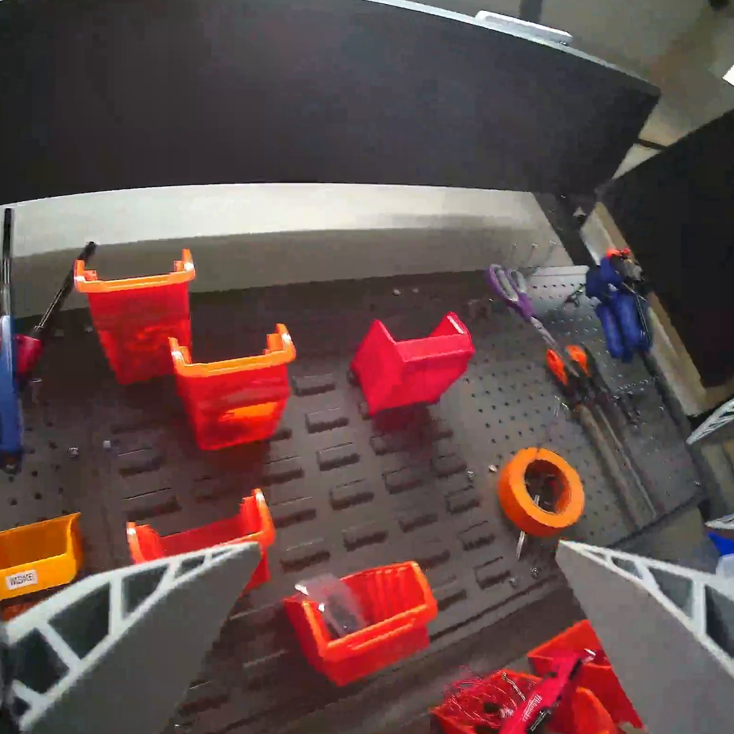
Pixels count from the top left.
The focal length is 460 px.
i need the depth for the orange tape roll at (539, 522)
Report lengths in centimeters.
Approximately 57.7 centimeters

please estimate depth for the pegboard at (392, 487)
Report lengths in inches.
Approximately 22.8 inches

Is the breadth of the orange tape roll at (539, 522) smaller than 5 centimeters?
No

